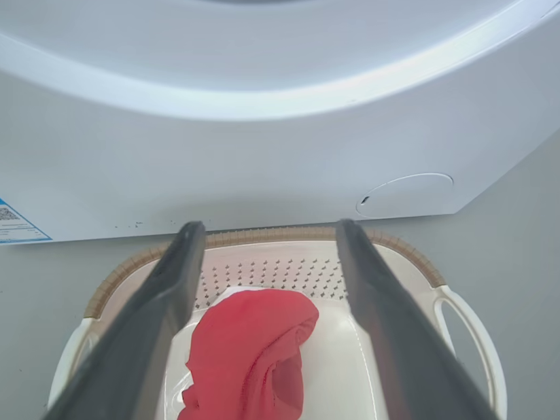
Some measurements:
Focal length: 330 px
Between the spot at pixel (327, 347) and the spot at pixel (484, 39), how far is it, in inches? approximately 13.3 inches
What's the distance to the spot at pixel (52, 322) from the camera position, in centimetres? approximately 38.6 centimetres
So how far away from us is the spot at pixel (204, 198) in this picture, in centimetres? approximately 35.7 centimetres
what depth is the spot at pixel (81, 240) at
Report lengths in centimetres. approximately 43.4 centimetres
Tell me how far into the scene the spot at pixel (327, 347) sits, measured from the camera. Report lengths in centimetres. approximately 39.8 centimetres
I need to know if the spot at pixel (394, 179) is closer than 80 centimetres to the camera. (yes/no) yes
